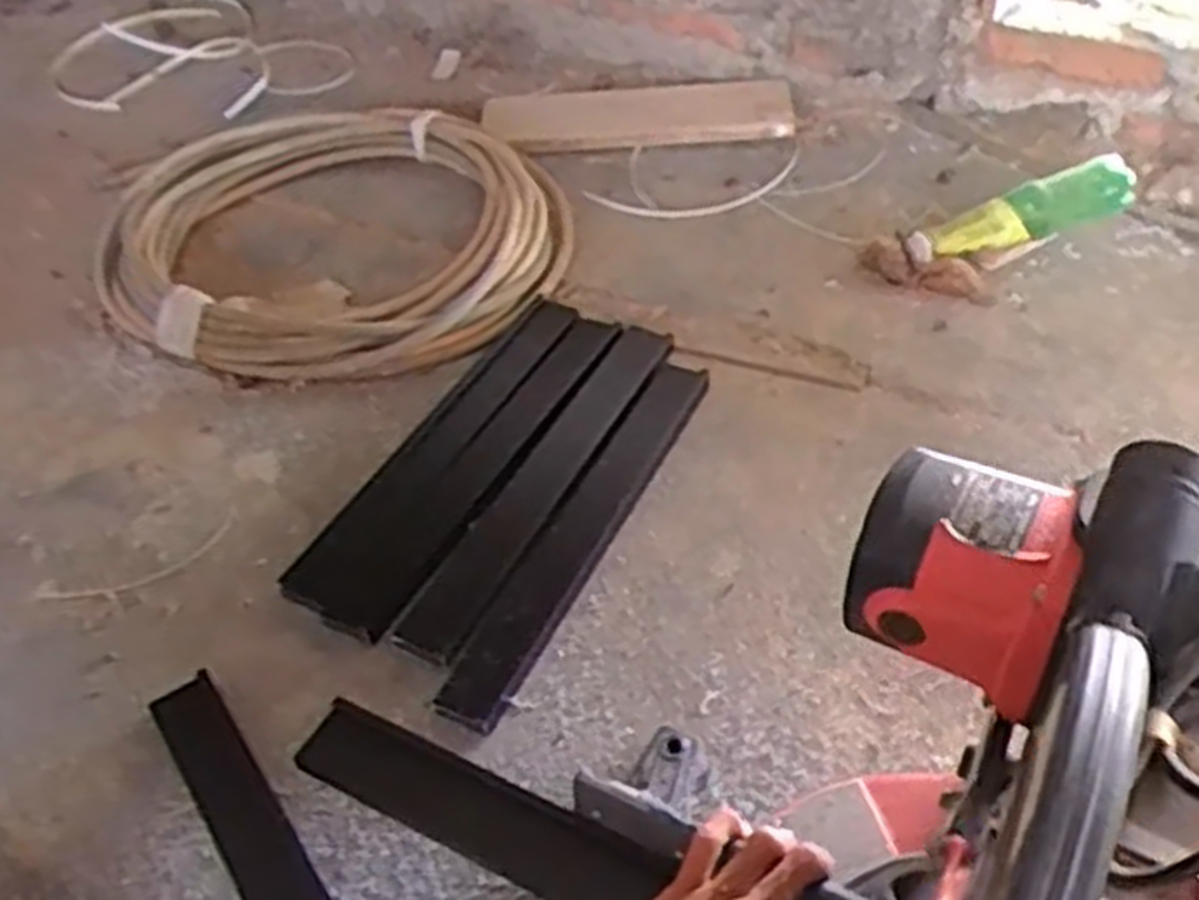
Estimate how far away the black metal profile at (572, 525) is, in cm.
91.8
